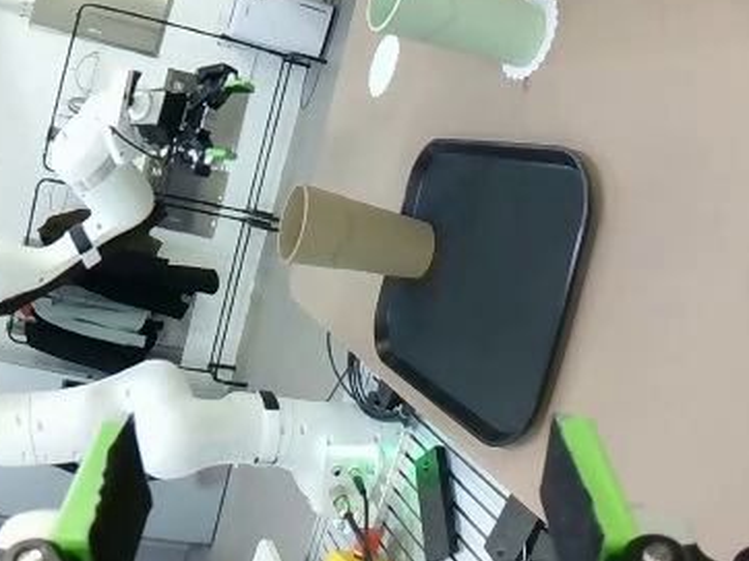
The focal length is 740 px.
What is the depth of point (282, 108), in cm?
468.2
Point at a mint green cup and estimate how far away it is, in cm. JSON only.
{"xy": [421, 1], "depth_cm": 64.0}
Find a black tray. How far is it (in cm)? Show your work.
Pixel: (472, 332)
Endpoints: (448, 410), (517, 145)
Span in the image = sqrt((517 - 448)^2 + (410 - 145)^2) = 274 px
Physical span ≈ 26.4 cm
Depth = focal length * physical span / span in the image = 740 * 26.4 / 274 = 71.3 cm
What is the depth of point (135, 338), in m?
4.274
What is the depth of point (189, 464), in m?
1.012
